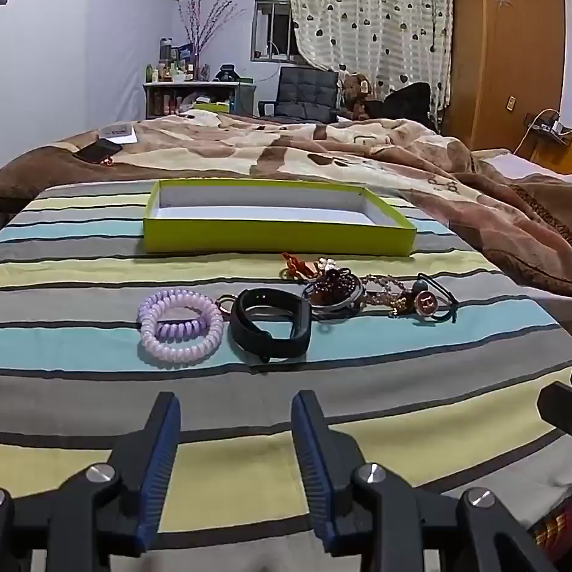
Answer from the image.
**Question:** Which horizontal direction must the striped cloth located at 27,371 itself travel to be centred in the picture?
**Answer:** Right

**Question:** How must the striped cloth located at 27,371 translate in the camera frame (left/right, up/down, forward/back) to arrive where the black wristband located at 257,341 is? (Unit: inches) A rough figure will do.
**Answer:** Right by 6 in, then up by 1 in, then forward by 1 in

**Question:** Check this for me: is the black wristband wider than 4 in?
**Answer:** No

